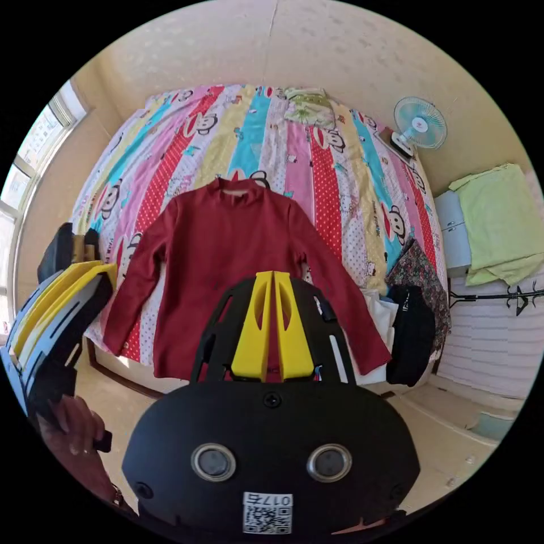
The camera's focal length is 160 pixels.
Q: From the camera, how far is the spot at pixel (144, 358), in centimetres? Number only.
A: 35.7
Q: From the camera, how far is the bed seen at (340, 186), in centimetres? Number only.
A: 49.9
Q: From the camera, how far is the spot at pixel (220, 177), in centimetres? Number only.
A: 44.8
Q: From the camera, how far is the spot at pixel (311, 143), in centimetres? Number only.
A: 52.1
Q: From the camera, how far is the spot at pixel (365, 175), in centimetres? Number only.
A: 53.1
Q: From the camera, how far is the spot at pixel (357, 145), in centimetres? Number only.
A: 55.2
